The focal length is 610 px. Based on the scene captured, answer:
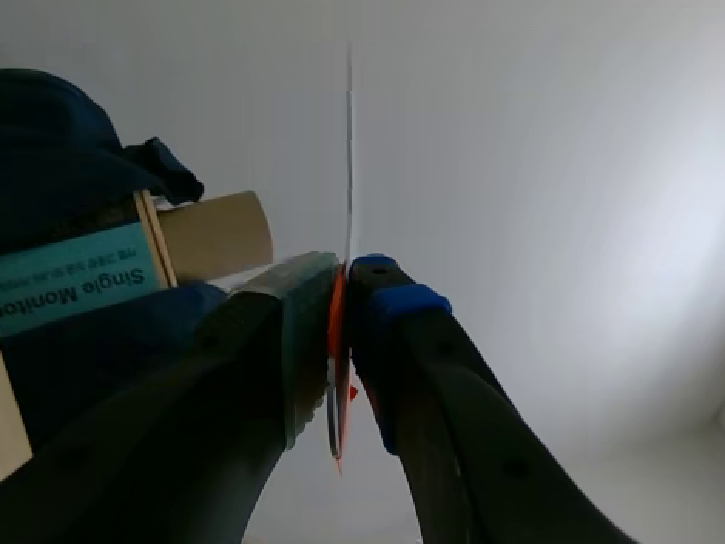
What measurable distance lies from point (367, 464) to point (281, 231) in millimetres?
1008

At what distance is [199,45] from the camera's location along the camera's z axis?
91.9 cm

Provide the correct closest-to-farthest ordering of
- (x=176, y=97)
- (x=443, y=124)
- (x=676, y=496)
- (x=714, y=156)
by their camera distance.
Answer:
(x=176, y=97) → (x=443, y=124) → (x=714, y=156) → (x=676, y=496)

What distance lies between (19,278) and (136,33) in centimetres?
51.5

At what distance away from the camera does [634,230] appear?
1.43 meters

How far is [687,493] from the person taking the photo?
2319mm

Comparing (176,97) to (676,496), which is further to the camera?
(676,496)

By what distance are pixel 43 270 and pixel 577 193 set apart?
3.553 ft

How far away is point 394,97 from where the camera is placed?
1.04 meters

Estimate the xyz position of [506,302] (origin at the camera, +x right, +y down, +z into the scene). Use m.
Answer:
(0.363, 0.077, 1.500)

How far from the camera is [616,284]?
5.144 feet

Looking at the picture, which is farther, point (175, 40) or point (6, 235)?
point (175, 40)

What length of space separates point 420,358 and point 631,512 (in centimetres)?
262.9

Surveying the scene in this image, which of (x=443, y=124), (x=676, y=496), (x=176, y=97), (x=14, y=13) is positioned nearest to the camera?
(x=14, y=13)

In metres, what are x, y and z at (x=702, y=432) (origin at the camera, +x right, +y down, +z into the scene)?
(1.437, 0.679, 2.452)

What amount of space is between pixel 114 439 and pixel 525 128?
46.05 inches

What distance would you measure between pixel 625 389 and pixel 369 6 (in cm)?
162.8

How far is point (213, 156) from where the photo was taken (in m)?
1.03

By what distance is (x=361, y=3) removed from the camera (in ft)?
3.06

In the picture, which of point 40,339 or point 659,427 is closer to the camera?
point 40,339

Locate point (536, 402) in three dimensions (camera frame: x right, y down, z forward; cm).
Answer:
(56.0, 42.3, 191.9)

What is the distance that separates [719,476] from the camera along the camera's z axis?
92.23 inches

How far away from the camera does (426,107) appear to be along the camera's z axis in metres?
1.07
